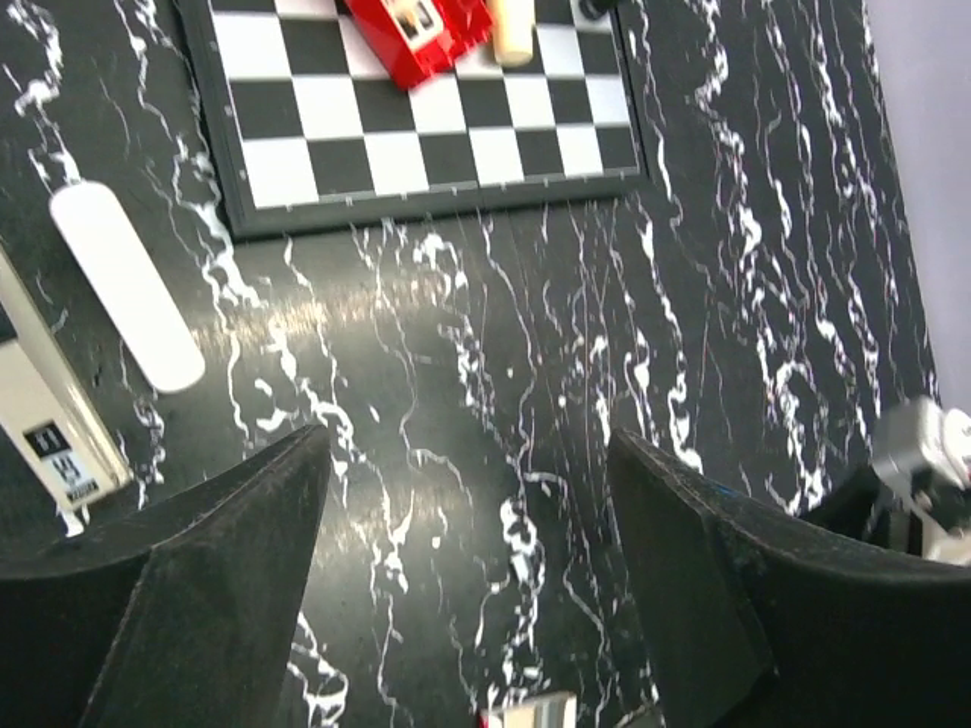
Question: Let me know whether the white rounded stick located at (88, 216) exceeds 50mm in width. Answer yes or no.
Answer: no

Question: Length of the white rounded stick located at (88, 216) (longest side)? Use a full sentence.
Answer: The length of the white rounded stick located at (88, 216) is about 10.6cm.

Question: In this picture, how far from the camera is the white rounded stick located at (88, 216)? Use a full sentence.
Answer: In this image, the depth of the white rounded stick located at (88, 216) is roughly 27.1cm.

